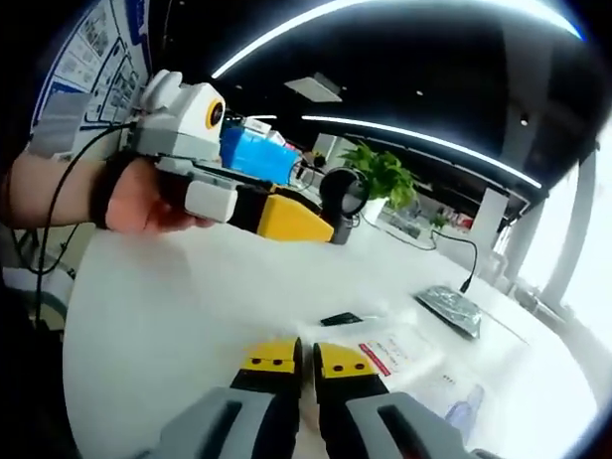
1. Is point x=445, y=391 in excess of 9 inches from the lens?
no
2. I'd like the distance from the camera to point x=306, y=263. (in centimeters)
26.2
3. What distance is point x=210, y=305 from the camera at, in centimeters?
13.4
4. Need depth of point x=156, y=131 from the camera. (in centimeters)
11.5
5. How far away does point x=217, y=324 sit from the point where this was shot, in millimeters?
120
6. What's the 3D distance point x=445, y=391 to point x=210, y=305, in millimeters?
195
